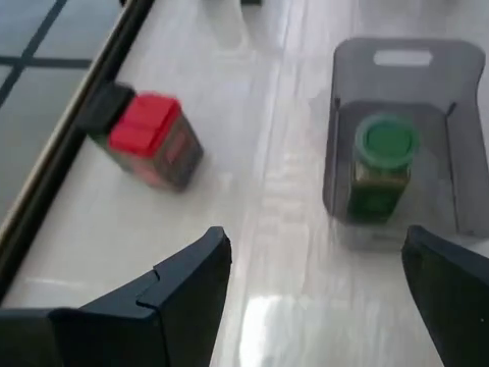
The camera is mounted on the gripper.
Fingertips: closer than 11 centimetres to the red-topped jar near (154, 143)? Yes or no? no
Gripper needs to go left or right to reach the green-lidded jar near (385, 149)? Right, judging by the image.
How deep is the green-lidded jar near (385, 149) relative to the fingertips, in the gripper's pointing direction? The green-lidded jar near (385, 149) is 12.6 centimetres ahead.
